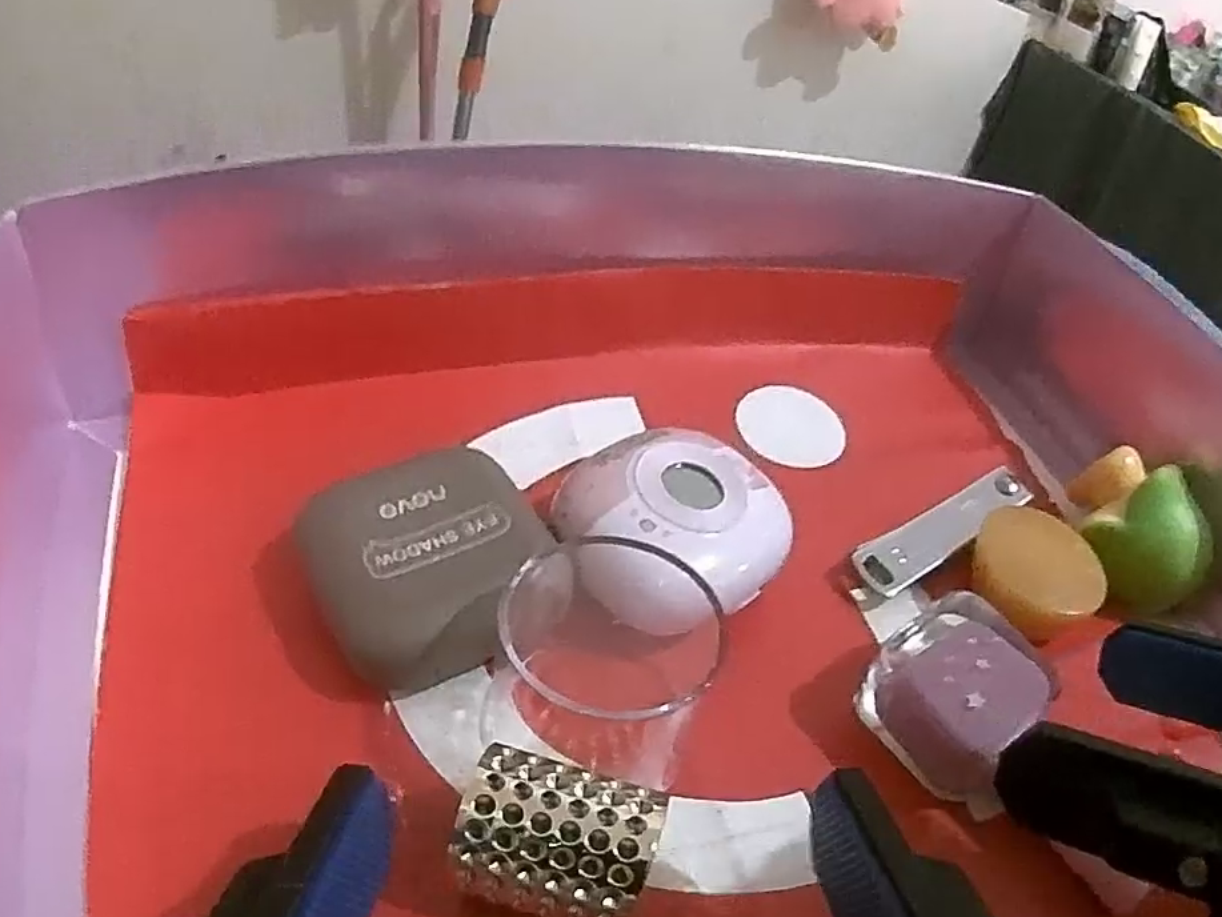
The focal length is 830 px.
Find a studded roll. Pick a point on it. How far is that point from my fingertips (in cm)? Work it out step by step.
Where the fingertips would meet: pixel (595, 789), depth ≈ 13.1 cm
Studded roll: pixel (561, 839), depth ≈ 11.8 cm
Ahead = object depth - fingertip depth = 11.8 - 13.1 = -1.3 cm
Right of the fingertips ≈ -0.5 cm
Down from the fingertips ≈ 0.4 cm
Distance = √(ahead² + right² + down²) = √((-1.3)² + (-0.5)² + 0.4²) = 1.4 cm
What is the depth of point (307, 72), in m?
1.005
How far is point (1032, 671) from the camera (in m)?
0.155
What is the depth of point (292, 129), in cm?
107.3
